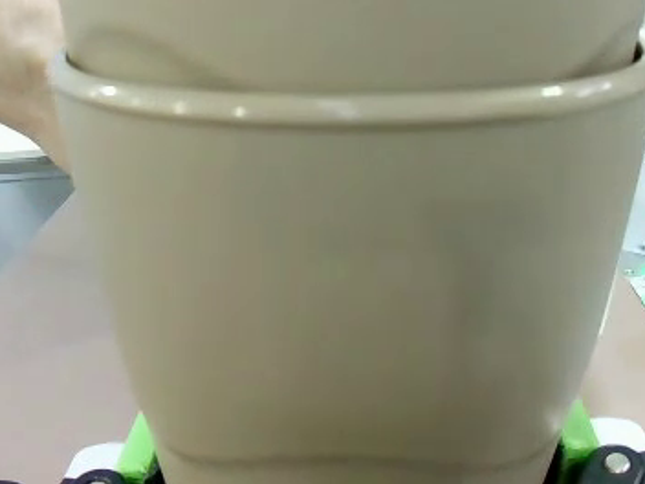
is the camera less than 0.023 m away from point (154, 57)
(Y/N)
N
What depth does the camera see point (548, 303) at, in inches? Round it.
~3 in
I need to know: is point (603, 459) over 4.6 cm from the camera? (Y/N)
Y
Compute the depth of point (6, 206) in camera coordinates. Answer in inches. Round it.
~81 in
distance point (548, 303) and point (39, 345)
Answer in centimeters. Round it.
~52 cm
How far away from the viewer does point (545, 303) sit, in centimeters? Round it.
~7 cm
